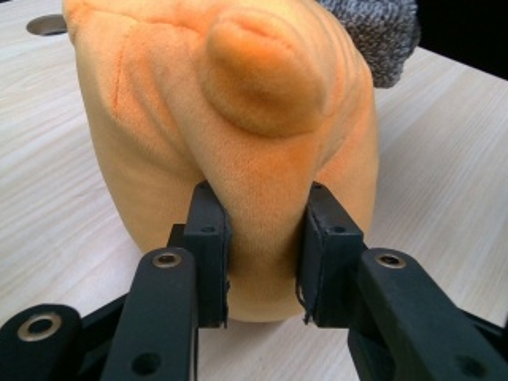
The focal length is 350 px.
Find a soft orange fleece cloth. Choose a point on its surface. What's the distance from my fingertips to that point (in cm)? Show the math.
Where the fingertips would meet: pixel (257, 213), depth ≈ 11.4 cm
Soft orange fleece cloth: pixel (227, 88), depth ≈ 7.8 cm
Forward = object depth - fingertip depth = 7.8 - 11.4 = -3.6 cm
Right of the fingertips ≈ -1.0 cm
Down from the fingertips ≈ -3.1 cm
Distance = √(forward² + right² + down²) = √((-3.6)² + (-1.0)² + (-3.1)²) = 4.9 cm
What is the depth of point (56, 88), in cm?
27.4
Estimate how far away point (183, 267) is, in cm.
7.0
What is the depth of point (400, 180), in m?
0.225
